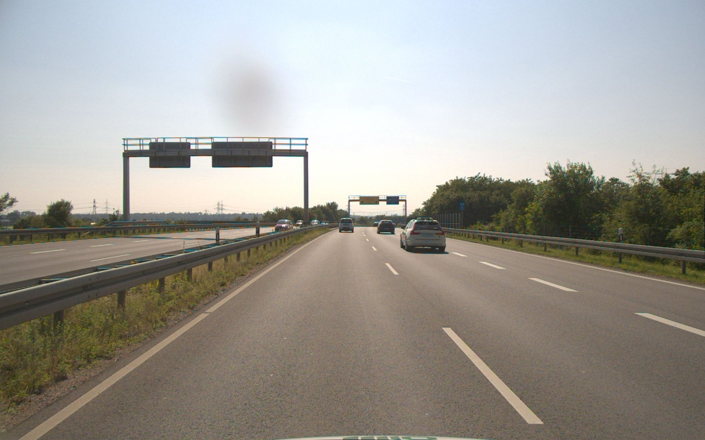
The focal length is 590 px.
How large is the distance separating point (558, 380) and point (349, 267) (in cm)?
1295

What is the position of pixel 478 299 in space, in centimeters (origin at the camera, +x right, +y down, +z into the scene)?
(237, 156, 1167)

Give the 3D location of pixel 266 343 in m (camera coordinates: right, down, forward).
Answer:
(-1.14, 1.49, 7.31)

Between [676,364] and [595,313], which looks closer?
[676,364]

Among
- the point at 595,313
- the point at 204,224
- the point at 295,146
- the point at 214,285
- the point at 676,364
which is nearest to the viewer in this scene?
the point at 676,364

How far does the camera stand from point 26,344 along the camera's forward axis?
5982 millimetres

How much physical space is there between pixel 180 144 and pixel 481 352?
155 feet

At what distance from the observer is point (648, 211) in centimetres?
2328

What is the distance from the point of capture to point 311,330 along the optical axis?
8.10m

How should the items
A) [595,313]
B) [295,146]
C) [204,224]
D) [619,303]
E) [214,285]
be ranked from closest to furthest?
1. [595,313]
2. [619,303]
3. [214,285]
4. [295,146]
5. [204,224]

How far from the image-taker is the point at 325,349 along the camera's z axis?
6928 mm

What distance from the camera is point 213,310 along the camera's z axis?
9763 mm

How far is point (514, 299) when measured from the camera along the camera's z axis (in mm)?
11639

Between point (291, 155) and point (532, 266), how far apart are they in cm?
3302

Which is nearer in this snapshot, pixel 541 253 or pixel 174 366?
pixel 174 366

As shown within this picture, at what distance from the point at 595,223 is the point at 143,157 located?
3675 cm

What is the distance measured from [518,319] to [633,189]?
16.7 m

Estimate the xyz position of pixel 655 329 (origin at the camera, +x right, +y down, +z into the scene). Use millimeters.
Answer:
(4348, 1569, 8659)

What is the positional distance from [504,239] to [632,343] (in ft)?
116

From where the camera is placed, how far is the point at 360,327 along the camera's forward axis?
331 inches

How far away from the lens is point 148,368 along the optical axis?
19.7ft

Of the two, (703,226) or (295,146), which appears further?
(295,146)

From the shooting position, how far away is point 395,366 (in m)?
6.35
